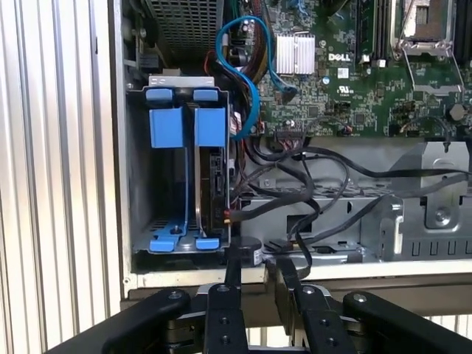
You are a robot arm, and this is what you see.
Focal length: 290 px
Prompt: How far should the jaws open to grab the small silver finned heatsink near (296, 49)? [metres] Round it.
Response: approximately 0.04 meters

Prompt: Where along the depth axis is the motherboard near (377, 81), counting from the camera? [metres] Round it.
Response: approximately 0.34 meters

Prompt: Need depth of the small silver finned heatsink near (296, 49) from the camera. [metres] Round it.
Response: approximately 0.33 meters

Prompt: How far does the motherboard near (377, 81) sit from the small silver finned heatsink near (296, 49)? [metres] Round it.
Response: approximately 0.11 meters

